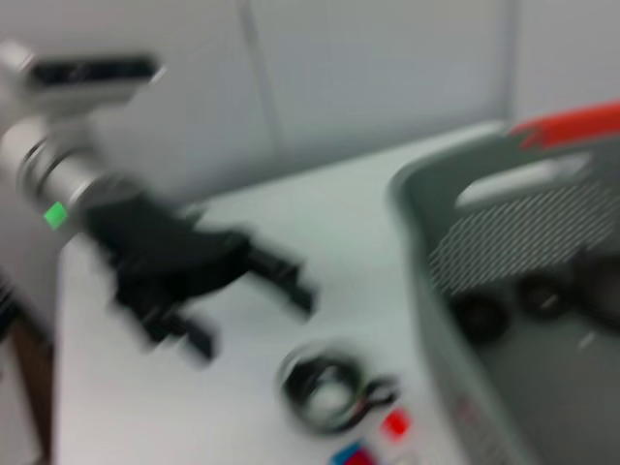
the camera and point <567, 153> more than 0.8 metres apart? No.
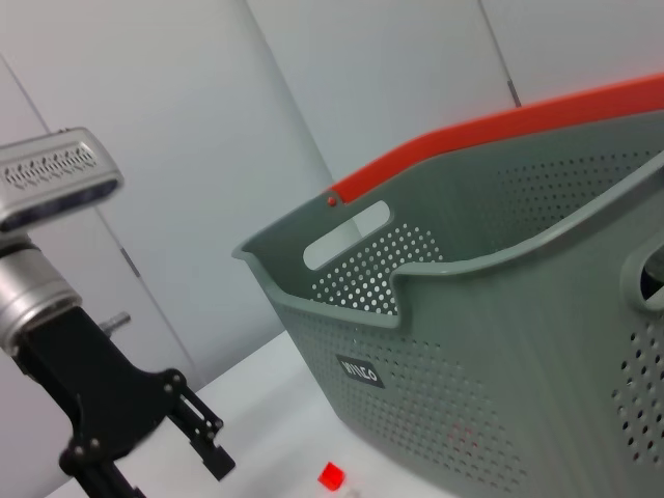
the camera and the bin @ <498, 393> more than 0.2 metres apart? Yes.
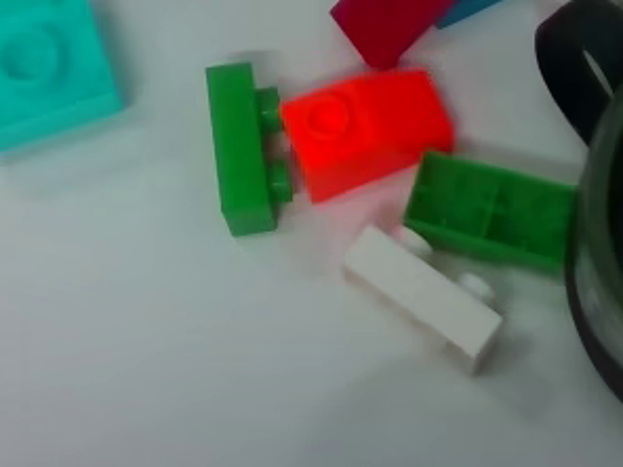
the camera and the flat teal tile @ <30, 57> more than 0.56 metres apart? No.
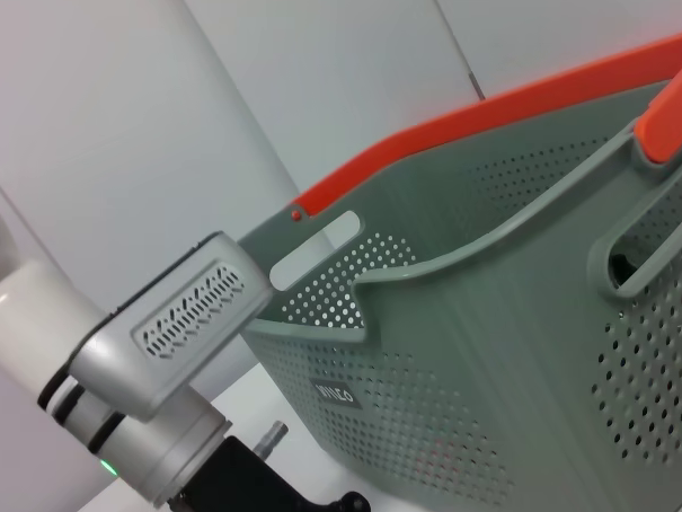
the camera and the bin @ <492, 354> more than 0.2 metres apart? Yes.
